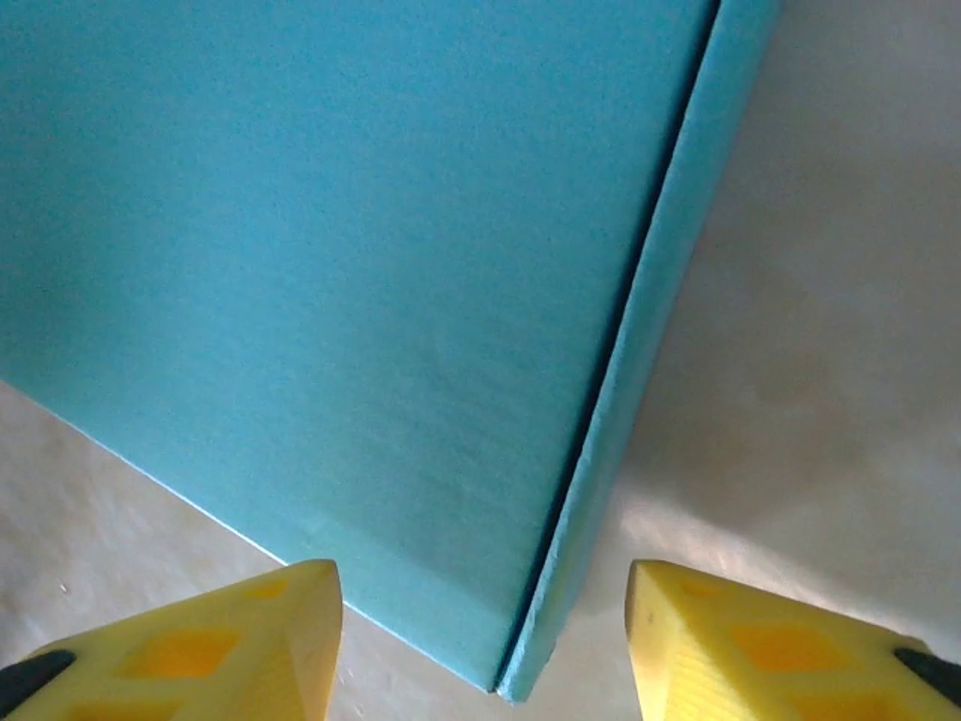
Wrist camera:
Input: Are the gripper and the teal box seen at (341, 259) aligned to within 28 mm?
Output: No.
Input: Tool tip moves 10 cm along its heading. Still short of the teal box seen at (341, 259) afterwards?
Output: No.
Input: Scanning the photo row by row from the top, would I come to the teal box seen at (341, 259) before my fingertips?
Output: Yes.
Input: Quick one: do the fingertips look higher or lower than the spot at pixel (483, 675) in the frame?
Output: Higher.
